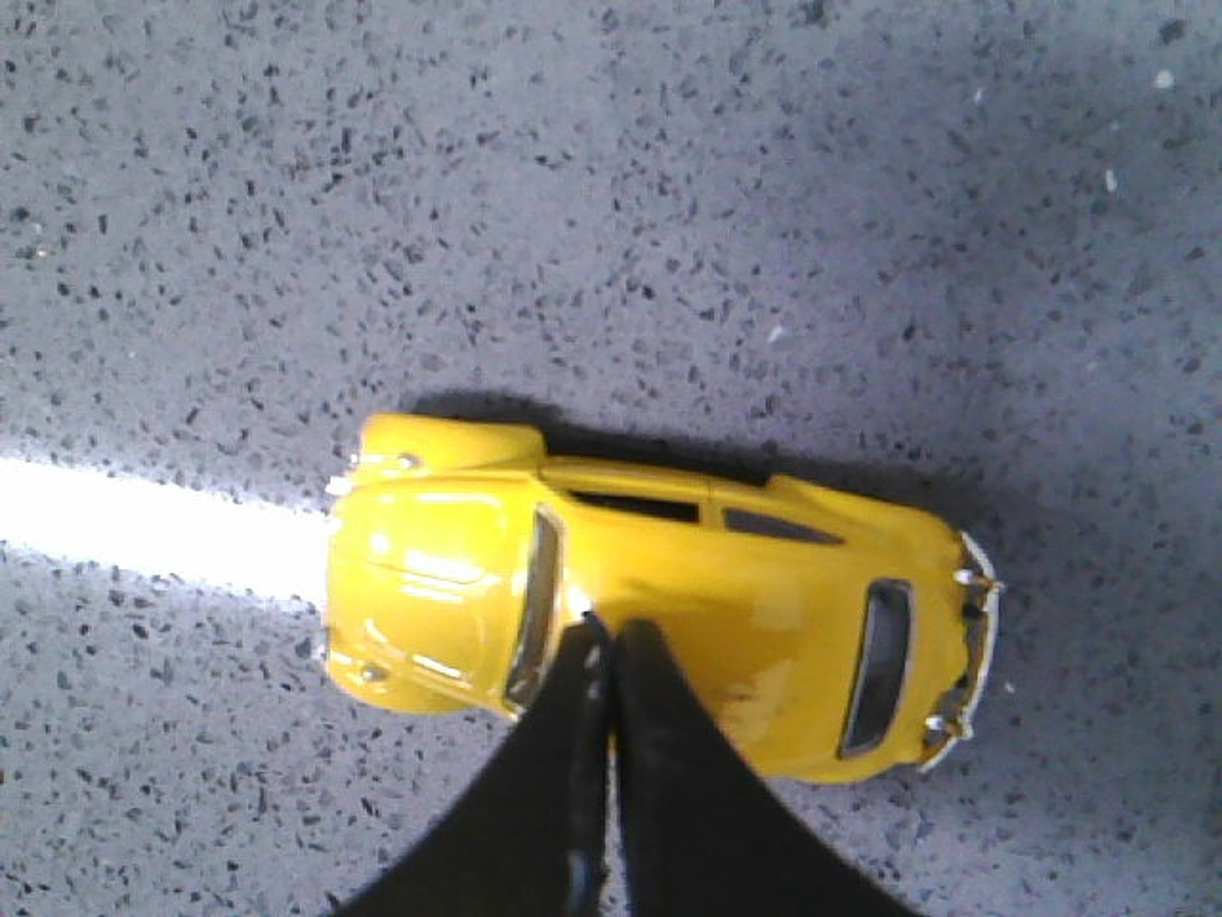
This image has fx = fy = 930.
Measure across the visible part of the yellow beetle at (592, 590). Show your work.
True size ≈ 10.7 cm
Endpoints: (330, 545), (989, 659)
Size in the image = √((989 - 330)² + (659 - 545)²) = 669 px
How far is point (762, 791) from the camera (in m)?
0.077
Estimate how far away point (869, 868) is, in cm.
16.7
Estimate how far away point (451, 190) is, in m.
0.160
